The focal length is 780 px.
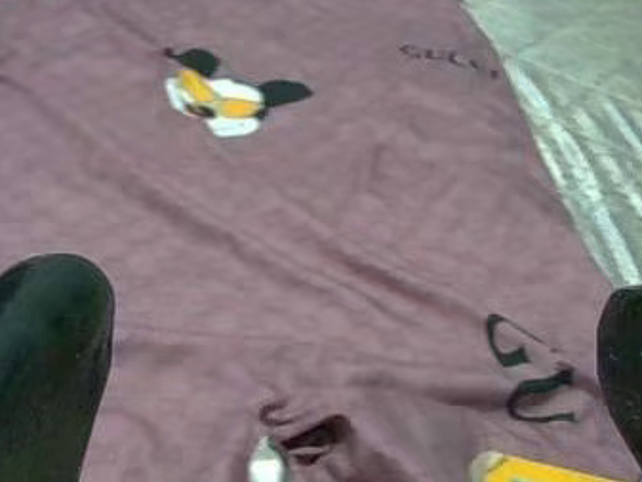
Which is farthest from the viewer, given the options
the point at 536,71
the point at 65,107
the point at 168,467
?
the point at 536,71

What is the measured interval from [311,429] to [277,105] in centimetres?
36.6

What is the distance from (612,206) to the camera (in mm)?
653

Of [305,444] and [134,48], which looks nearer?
[305,444]

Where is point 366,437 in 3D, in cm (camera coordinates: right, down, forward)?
(2.1, 9.3, 36.3)

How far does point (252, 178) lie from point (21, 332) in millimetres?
518

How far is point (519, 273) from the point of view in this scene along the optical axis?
0.53 m

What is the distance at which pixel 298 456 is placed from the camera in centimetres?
36.7

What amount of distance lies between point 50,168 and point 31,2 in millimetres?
276

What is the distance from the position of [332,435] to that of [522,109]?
46.8 cm

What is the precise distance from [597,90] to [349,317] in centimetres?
45.5

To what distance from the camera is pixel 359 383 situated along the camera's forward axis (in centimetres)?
43.6

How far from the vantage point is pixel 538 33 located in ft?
2.89

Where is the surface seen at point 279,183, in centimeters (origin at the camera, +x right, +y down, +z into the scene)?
(-3.3, -4.3, 58.9)

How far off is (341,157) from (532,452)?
29.0 cm

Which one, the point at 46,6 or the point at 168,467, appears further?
the point at 46,6

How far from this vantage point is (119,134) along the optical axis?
0.61 meters

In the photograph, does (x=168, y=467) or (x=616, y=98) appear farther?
(x=616, y=98)

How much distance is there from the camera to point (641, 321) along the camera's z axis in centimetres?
9.4

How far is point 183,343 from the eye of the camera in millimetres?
462

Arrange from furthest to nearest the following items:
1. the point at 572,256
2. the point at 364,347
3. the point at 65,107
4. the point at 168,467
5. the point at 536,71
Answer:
the point at 536,71, the point at 65,107, the point at 572,256, the point at 364,347, the point at 168,467

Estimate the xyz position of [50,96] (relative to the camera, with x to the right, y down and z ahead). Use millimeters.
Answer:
(-227, -121, 643)

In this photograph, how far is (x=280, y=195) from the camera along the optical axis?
57.7 centimetres
